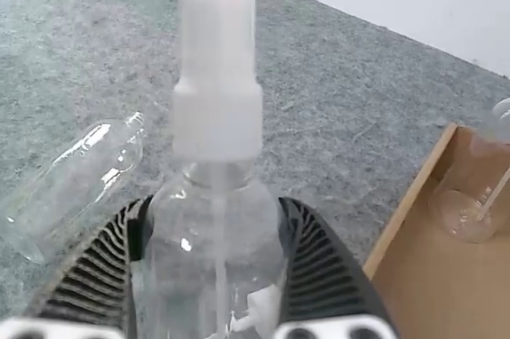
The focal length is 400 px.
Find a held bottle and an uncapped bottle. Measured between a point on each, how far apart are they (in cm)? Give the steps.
Held bottle: at (182, 246), depth: about 10.9 cm
Uncapped bottle: at (75, 184), depth: about 26.8 cm
Offset in the image plane: about 9.2 cm
Depth offset = 26.8 - 10.9 = 15.9 cm
Distance = sqrt(offset in the image plane^2 + depth offset^2) = sqrt(9.2^2 + 15.9^2) = 18.4 cm
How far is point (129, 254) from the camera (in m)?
0.10
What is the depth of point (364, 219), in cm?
26.5
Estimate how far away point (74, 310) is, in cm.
7.7
